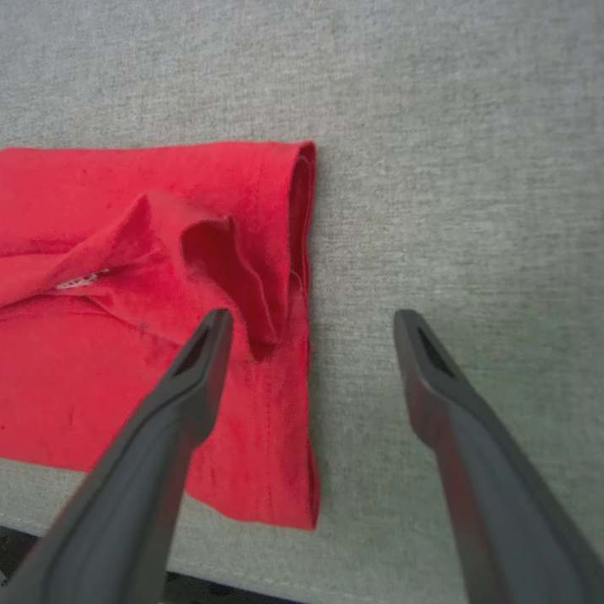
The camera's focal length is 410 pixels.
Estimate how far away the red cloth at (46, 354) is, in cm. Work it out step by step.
Actual size ≈ 13.2 cm
Edges: (46, 150), (46, 465)
Size in the image = 465 − 150 = 315 px
Distance from the camera = focal length × actual size ÷ size in the image = 410 × 13.2 ÷ 315 = 17.2 cm
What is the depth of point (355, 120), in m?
0.139
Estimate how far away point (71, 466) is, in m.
0.169
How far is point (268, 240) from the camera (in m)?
0.133
